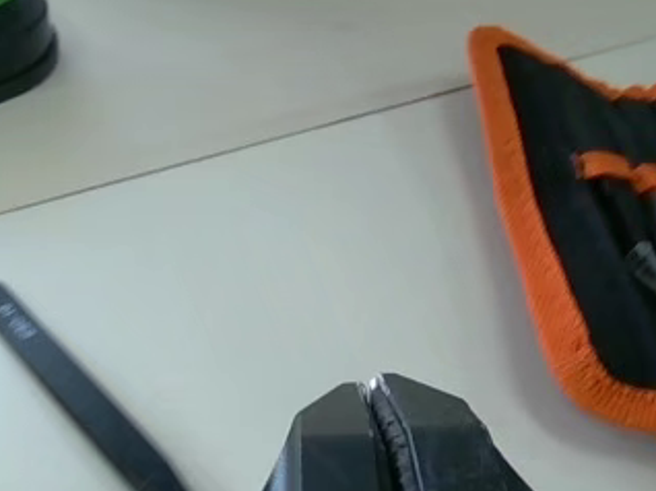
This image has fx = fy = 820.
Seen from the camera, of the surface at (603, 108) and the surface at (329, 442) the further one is the surface at (603, 108).
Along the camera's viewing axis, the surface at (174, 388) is 6.3 in out.
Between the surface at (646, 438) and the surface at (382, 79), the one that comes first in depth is the surface at (646, 438).
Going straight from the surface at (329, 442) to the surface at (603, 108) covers 8.7 in.
